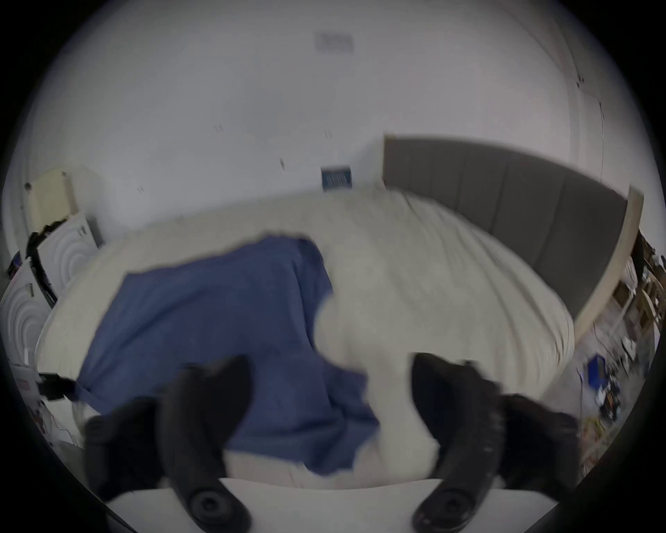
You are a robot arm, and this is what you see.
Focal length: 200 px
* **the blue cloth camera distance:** 34.9 cm
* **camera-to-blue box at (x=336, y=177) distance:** 110.3 cm
